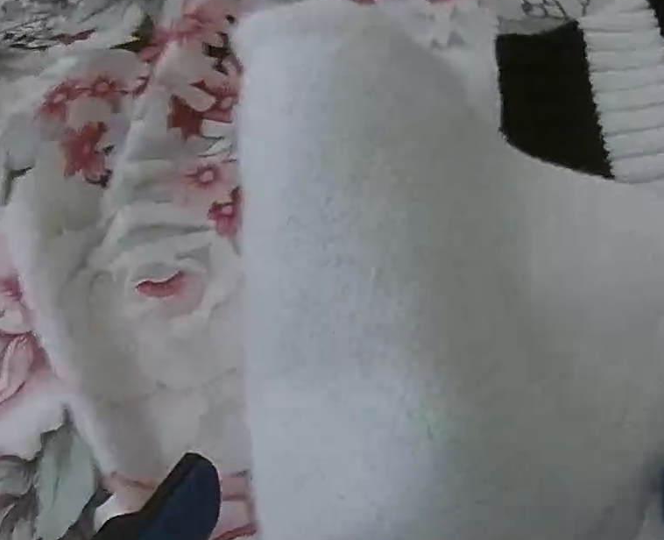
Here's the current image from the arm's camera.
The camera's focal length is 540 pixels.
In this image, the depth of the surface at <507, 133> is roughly 0.122 m.
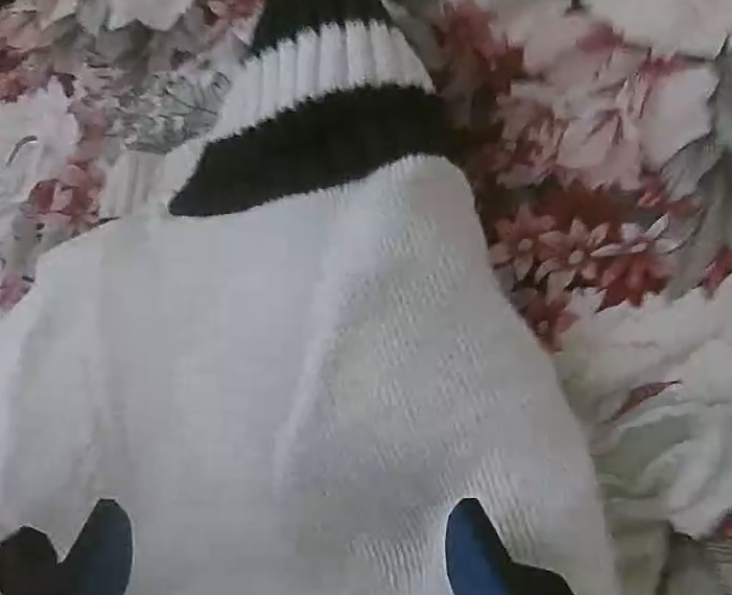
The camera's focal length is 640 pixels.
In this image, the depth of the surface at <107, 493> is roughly 0.171 m.
